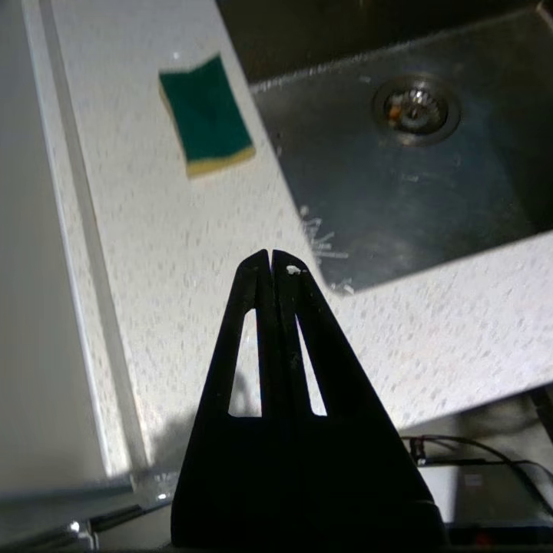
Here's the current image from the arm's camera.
Input: Would the sponge go between two walls 8 cm apart? Reply YES or NO.
Output: YES
